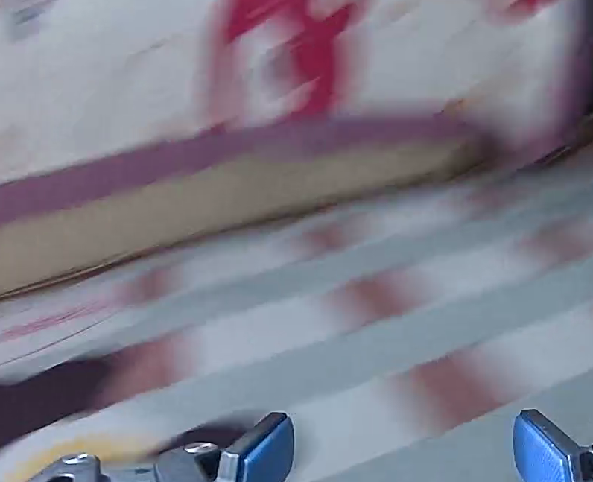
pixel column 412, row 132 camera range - 668 mm
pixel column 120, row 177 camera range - 589 mm
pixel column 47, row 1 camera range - 495 mm
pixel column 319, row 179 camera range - 665 mm
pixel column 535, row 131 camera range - 635 mm
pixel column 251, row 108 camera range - 603 mm
